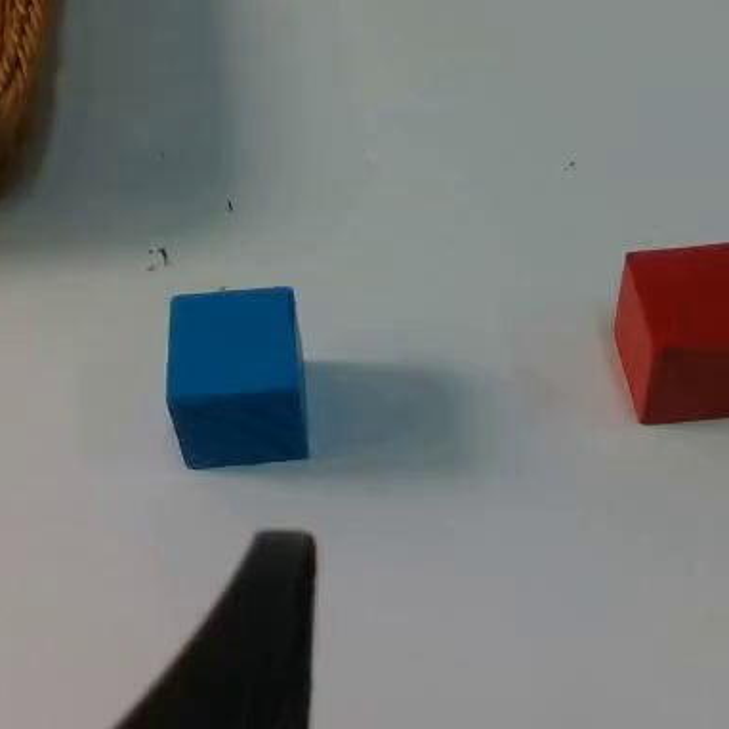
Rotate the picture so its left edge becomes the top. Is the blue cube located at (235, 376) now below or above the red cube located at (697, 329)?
above
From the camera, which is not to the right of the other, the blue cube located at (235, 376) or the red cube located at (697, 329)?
the blue cube
